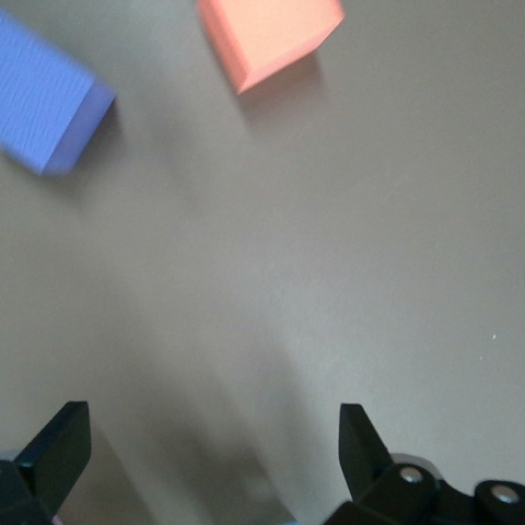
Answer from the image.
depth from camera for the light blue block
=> Approx. 0.231 m.
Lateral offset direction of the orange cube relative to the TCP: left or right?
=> Right.
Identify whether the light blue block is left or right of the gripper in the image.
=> Left.
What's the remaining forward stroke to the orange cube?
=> Approx. 0.088 m.
